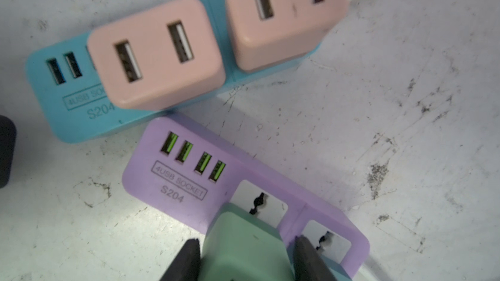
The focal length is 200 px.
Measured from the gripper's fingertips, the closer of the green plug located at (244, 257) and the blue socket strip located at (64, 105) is the green plug.
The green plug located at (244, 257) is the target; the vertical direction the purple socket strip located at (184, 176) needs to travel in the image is down.
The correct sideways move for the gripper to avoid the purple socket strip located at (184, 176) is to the right.
